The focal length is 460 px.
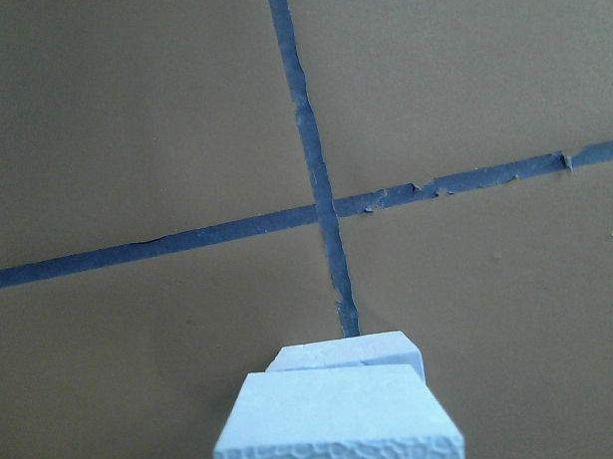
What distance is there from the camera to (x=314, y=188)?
24.5 cm

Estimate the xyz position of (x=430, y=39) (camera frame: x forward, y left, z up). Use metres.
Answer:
(0.251, -0.067, 0.103)

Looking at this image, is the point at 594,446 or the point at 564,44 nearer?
the point at 594,446

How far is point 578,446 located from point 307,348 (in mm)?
142

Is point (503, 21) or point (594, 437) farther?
point (503, 21)

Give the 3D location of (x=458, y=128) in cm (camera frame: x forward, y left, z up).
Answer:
(24.6, -8.0, 5.3)

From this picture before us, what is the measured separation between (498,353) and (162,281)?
17.6 centimetres

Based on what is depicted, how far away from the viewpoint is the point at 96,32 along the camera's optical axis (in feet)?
0.850

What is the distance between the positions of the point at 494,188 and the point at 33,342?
25.5 cm

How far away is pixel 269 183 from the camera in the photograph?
247 millimetres

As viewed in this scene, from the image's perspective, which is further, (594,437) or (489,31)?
(489,31)

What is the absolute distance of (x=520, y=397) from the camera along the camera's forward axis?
9.09 inches

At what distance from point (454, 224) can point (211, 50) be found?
0.529 feet

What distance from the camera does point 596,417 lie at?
229mm

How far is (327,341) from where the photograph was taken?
237 mm

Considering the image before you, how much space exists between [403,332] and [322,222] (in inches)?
2.74

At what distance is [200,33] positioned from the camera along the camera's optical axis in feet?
0.841

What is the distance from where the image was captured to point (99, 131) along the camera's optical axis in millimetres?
253

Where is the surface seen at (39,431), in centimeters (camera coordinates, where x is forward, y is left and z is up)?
(23.9, 13.9, -10.5)

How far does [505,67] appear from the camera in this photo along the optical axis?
0.813ft

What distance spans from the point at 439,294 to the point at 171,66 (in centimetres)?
18.9
